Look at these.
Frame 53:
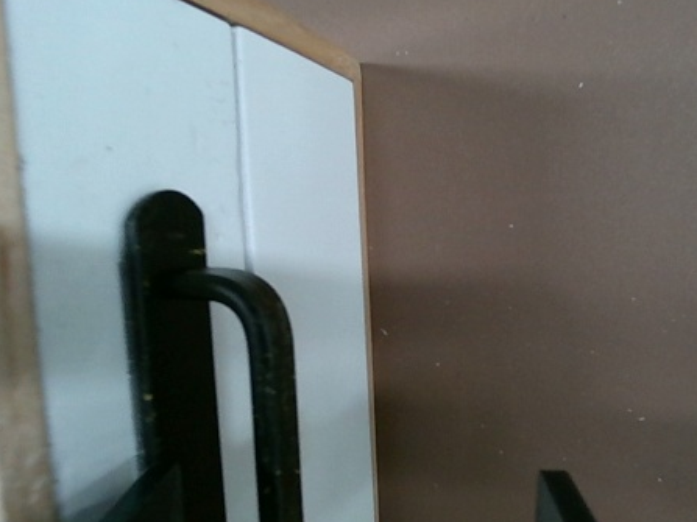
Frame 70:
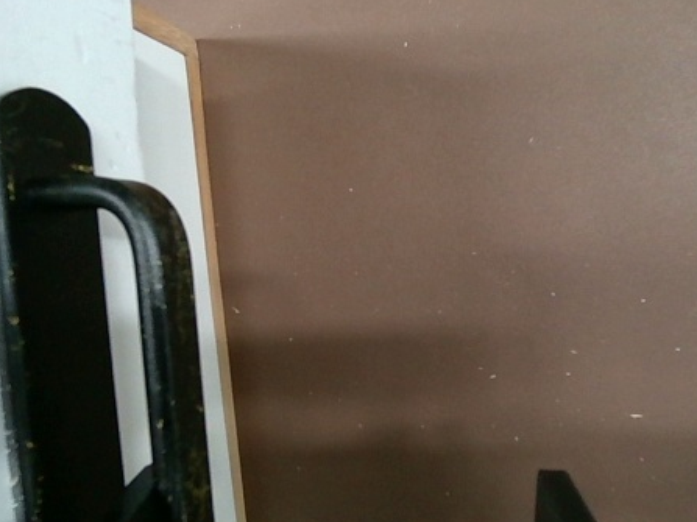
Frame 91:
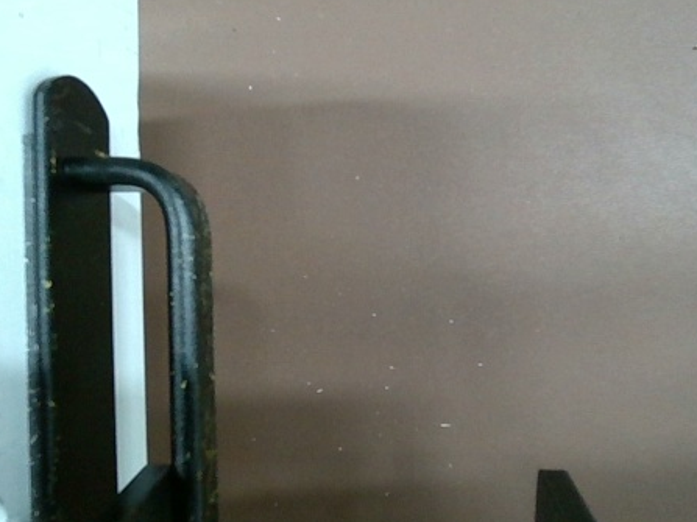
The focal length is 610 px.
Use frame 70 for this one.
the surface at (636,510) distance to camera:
24.7 centimetres
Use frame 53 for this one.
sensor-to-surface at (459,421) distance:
29.7 centimetres
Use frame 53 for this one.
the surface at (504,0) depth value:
27.3 centimetres
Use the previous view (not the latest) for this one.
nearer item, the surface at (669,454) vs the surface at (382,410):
the surface at (669,454)
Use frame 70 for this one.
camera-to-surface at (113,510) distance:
12.9 centimetres
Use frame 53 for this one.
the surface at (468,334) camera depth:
29.2 centimetres
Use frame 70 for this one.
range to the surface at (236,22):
29.9 centimetres
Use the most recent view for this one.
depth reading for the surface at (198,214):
15.4 centimetres
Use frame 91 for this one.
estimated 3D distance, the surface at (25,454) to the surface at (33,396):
1.3 centimetres
